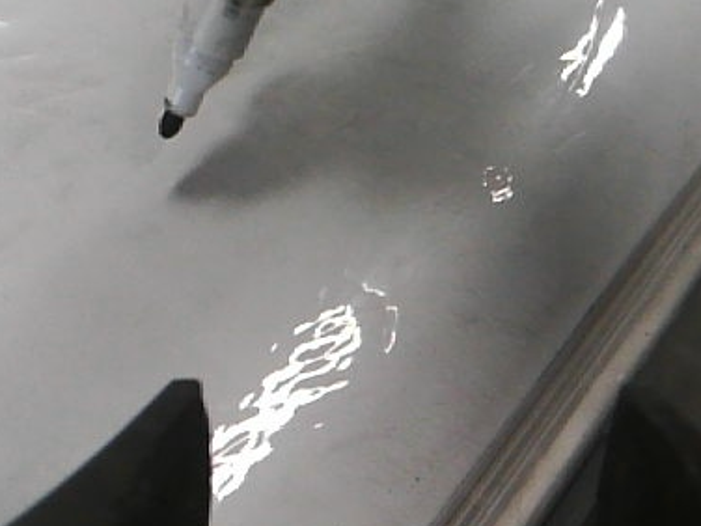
Tell me the distance from the viewpoint to the spot at pixel column 418, row 28. Report lengths in centimeters. 25 centimeters.
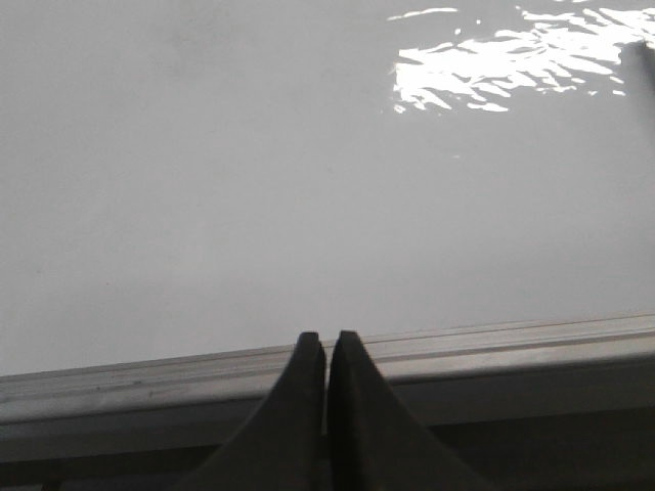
Tell me the distance from the viewpoint to the spot at pixel column 232, row 326. Report lengths in centimeters. 23 centimeters.
